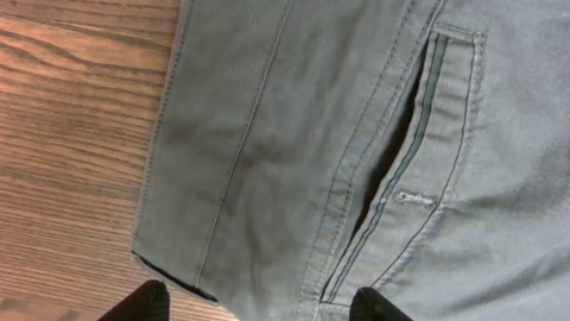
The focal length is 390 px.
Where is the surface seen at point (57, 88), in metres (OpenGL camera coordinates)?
(-0.104, 0.033, -0.169)

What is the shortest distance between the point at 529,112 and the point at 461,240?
0.062 m

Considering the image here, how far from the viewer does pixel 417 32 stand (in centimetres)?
16.0

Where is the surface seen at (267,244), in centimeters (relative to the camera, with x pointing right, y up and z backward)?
(-0.9, -4.1, -18.9)

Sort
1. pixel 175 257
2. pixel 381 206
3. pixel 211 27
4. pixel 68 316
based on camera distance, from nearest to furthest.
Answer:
pixel 211 27 → pixel 381 206 → pixel 175 257 → pixel 68 316

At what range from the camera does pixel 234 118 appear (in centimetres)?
17.4

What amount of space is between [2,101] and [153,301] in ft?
0.492

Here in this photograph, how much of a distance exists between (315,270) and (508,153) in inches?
3.98

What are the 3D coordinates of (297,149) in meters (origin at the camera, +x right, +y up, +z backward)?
(0.005, 0.005, -0.178)

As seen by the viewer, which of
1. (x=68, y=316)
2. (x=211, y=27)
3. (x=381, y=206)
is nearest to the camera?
(x=211, y=27)

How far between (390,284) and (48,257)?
0.184 meters

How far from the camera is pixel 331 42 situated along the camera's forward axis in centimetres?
16.1

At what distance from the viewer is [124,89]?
0.169m

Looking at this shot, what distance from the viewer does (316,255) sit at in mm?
186

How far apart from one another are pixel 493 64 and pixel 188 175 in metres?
0.142

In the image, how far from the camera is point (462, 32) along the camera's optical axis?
0.158 m

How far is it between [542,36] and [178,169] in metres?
0.165

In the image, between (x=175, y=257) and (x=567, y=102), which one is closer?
(x=567, y=102)

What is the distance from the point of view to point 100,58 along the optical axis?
0.164m

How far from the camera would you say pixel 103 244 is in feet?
0.664

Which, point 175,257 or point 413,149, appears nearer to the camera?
point 413,149

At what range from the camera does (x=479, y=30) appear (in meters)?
0.158
